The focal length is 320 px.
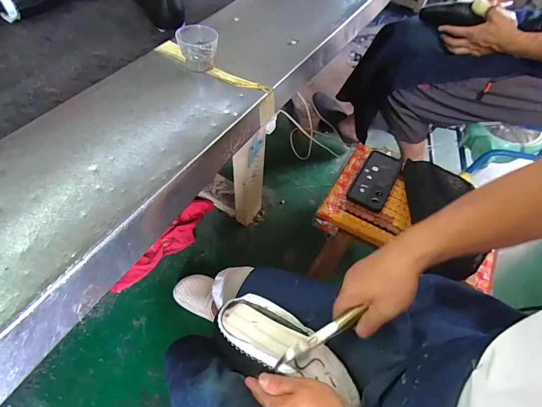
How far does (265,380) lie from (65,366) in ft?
2.530

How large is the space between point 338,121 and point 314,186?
32.4 centimetres

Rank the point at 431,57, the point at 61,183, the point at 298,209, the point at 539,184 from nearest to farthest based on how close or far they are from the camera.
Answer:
1. the point at 539,184
2. the point at 61,183
3. the point at 431,57
4. the point at 298,209

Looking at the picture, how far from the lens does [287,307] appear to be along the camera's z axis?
18.34 inches

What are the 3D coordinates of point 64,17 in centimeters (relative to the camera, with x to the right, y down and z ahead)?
(-42.7, -38.4, 66.4)

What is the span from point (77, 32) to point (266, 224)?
2.571ft

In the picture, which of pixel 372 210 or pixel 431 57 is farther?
pixel 431 57

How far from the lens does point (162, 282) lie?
1038 millimetres

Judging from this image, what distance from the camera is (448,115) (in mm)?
926

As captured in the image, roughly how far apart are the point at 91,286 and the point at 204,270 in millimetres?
767

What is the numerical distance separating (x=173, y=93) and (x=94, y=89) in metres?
0.116

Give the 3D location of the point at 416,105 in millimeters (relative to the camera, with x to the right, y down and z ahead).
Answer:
(420, -284, 929)

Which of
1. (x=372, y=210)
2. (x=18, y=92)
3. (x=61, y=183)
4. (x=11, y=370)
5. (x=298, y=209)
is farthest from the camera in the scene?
(x=298, y=209)

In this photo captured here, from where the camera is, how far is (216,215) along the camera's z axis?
1159 mm

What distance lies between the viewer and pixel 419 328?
438mm

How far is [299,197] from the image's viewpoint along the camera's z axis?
1.269 meters

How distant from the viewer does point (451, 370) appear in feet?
0.993

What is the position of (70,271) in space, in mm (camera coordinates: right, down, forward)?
(-202, 68, 324)

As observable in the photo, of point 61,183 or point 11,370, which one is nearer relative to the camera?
point 11,370

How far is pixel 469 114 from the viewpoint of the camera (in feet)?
2.910

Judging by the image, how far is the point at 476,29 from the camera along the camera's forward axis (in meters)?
0.812

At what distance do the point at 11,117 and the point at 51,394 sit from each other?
0.747m
